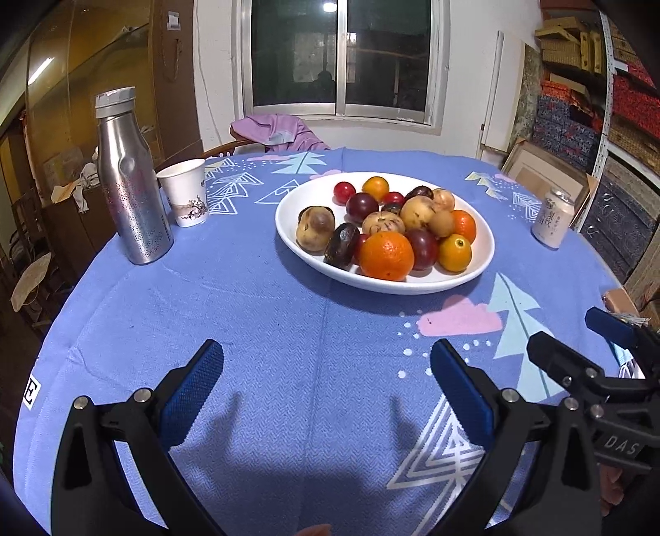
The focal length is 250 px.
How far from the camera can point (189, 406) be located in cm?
7.3

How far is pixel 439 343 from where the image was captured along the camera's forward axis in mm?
102

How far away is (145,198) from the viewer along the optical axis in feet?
0.749

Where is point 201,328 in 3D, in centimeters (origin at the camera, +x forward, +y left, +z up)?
(19.7, 10.8, -5.0)

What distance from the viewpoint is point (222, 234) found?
1.007ft

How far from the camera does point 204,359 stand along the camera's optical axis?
92 mm

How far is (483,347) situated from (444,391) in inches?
5.07

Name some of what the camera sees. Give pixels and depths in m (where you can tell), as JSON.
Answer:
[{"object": "steel bottle", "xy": [132, 186], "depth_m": 0.206}, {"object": "drink can", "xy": [553, 219]}, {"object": "white oval plate", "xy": [483, 264], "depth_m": 0.207}, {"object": "paper cup", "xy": [186, 192], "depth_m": 0.291}]

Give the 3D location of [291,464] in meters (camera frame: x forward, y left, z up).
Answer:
(0.122, 0.021, -0.118)

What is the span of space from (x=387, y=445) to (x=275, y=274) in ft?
0.604

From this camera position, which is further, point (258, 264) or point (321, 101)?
point (321, 101)

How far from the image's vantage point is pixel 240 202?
1.224 feet

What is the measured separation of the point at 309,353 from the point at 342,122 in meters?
1.373

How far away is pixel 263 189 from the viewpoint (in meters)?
0.404

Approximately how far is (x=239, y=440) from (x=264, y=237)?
0.749ft

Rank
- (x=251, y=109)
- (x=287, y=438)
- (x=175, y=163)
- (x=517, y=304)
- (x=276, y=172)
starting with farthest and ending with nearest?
(x=251, y=109) > (x=175, y=163) > (x=276, y=172) > (x=517, y=304) > (x=287, y=438)

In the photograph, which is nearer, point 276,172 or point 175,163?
point 276,172

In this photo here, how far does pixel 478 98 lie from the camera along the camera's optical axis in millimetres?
1029
